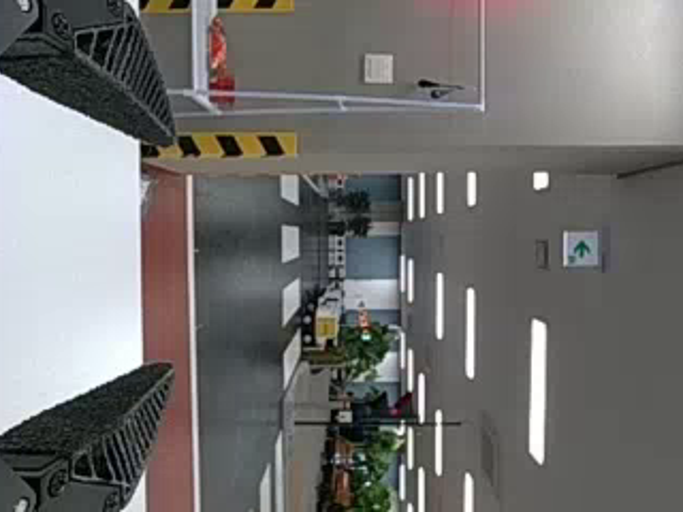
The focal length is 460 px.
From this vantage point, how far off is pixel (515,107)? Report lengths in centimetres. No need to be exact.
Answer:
~198 centimetres.
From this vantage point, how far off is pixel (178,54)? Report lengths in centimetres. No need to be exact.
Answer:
~203 centimetres.
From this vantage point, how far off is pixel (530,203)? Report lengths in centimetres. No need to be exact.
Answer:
~424 centimetres.
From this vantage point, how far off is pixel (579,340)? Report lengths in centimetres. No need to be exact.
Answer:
~332 centimetres.
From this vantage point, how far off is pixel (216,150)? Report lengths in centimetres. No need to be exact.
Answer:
~209 centimetres.
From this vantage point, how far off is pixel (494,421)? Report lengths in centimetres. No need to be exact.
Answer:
~535 centimetres.
